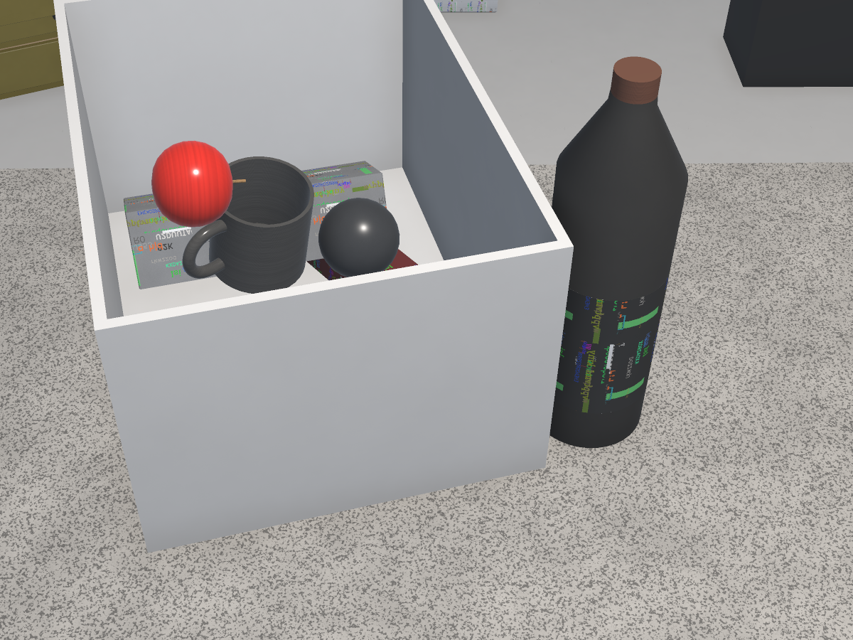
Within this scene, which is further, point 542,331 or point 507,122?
point 507,122

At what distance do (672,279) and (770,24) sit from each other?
4.870 feet

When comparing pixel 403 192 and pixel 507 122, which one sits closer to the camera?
pixel 403 192

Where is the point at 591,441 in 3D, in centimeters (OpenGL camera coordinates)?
(12.7, -9.3, -93.9)

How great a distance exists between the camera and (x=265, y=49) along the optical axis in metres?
1.069

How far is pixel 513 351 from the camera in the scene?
83.1cm

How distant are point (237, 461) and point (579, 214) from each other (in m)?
0.283

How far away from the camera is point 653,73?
0.759 m

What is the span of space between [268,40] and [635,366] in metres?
0.436

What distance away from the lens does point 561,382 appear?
2.980ft

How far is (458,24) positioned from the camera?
2.663m

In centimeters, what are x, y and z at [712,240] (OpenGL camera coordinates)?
(26.5, 7.4, -113.2)

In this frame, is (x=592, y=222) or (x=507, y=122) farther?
(x=507, y=122)

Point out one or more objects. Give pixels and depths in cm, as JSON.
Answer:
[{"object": "mug", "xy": [254, 244], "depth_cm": 93.4}]

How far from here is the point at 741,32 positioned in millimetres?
2496

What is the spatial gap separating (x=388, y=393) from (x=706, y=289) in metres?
0.384

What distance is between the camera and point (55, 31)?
2.371 m

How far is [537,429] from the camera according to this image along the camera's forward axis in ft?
2.938
